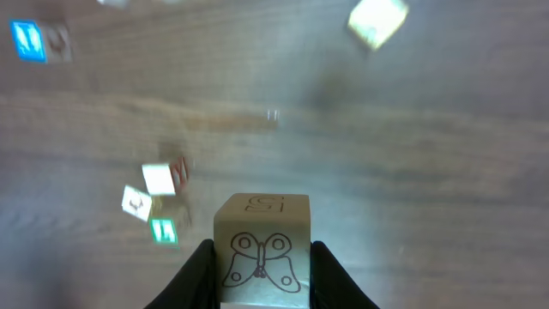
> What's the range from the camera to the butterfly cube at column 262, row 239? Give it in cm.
8.5 centimetres
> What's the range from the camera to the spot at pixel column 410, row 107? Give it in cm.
23.5 centimetres
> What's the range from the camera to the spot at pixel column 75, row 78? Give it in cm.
29.0 centimetres
